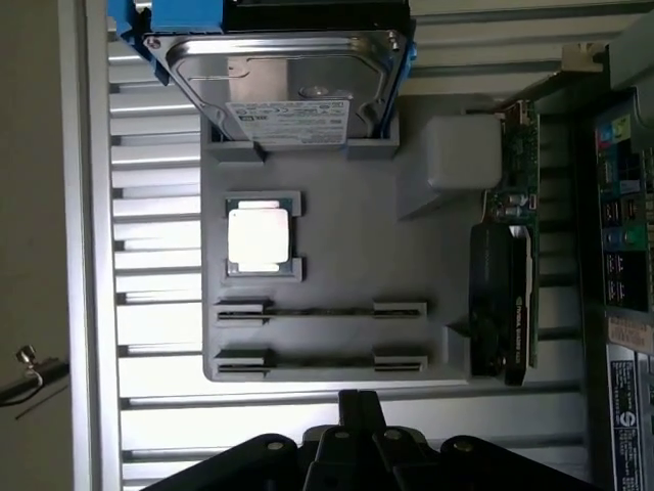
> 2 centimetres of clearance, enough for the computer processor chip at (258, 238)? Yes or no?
no
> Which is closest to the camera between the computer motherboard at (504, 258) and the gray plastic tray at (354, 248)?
the computer motherboard
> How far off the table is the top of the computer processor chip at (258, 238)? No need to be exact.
~2 centimetres
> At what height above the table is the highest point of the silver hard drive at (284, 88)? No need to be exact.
~15 centimetres
